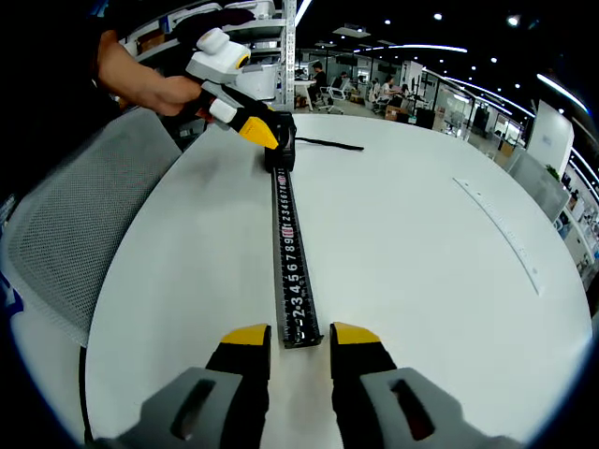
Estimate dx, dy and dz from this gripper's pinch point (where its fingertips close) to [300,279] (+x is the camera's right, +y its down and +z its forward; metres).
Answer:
(-0.006, -0.026, 0.021)

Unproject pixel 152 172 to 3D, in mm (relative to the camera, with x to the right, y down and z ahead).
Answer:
(-292, -114, 289)

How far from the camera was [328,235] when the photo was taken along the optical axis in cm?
19.8

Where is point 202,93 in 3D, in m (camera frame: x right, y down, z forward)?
(-0.125, -0.171, 0.178)

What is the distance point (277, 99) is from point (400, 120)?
4028 mm

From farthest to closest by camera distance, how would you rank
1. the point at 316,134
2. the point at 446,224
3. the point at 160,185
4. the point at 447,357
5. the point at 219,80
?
the point at 316,134
the point at 160,185
the point at 446,224
the point at 219,80
the point at 447,357

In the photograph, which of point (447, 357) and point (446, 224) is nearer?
point (447, 357)

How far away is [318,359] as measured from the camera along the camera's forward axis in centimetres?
11.5

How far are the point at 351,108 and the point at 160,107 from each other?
202.88 inches

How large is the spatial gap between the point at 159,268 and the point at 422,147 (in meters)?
0.604

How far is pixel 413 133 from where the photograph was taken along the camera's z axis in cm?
53.5

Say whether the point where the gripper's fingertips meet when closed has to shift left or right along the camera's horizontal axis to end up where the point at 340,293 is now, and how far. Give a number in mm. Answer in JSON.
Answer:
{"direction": "right", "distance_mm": 26}

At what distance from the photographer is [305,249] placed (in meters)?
0.185

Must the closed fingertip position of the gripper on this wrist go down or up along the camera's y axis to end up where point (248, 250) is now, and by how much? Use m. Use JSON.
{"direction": "up", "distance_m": 0.044}

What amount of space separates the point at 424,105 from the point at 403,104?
0.704m

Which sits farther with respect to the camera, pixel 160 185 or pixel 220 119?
pixel 160 185

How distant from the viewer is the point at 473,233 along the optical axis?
206 mm

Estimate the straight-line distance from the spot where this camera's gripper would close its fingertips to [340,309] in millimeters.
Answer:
30

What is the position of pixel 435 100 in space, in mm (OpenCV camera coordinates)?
(3658, -3621, 3656)

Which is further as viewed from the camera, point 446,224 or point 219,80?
point 446,224

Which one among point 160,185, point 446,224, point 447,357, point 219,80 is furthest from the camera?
point 160,185

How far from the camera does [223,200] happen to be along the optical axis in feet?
0.772

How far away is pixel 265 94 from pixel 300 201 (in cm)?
120.4

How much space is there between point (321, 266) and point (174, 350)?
0.476 ft

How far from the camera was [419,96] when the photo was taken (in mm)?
3703

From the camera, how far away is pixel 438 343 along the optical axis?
115 millimetres

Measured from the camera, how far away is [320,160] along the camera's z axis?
12.59 inches
